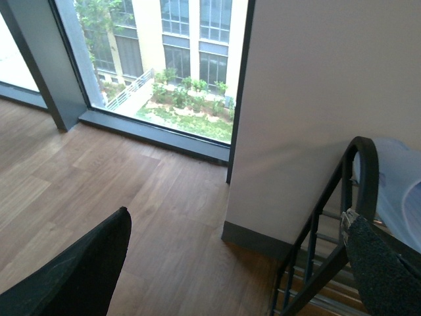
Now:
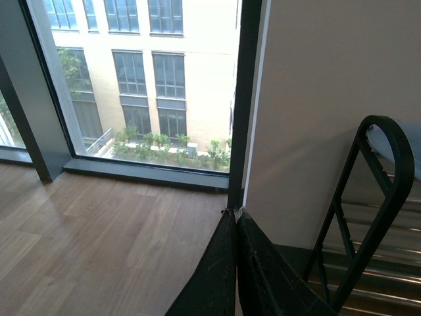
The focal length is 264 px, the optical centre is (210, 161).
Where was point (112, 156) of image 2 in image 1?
[124, 112]
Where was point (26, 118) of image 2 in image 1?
[39, 68]
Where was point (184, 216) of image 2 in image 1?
[182, 184]
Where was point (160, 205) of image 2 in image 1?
[162, 170]
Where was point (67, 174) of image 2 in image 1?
[82, 125]
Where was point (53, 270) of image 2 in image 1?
[56, 217]
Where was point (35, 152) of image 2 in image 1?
[49, 101]
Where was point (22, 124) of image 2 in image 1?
[35, 74]
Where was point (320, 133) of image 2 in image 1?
[309, 139]
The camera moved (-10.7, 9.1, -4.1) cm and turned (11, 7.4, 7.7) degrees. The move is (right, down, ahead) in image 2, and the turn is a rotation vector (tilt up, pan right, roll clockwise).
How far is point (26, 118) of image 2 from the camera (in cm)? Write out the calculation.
Match in image 1: (39, 68)
Lens distortion: small
Corrected for the turn = (39, 68) rotated by (-11, -7.4, -7.7) degrees = (-14, 143)
Disparity in x = -14 - 26 = -40 px
Pixels from centre = -14 - 210 = -224 px
Depth = (focal length × move right - pixels from centre × move ahead) / disparity = (264 × (-10.7) - (-224) × (-4.1)) / (-40) = (-2824.8 - 918.4) / (-40) = -3743.2 / (-40) = 93.6 cm
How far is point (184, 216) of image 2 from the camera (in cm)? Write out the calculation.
Match in image 1: (182, 184)
Lens distortion: small
Corrected for the turn = (182, 184) rotated by (-11, -7.4, -7.7) degrees = (152, 244)
Disparity in x = 152 - 184 = -32 px
Pixels from centre = 152 - 210 = -58 px
Depth = (focal length × move right - pixels from centre × move ahead) / disparity = (264 × (-10.7) - (-58) × (-4.1)) / (-32) = (-2824.8 - 237.8) / (-32) = -3062.6 / (-32) = 95.7 cm
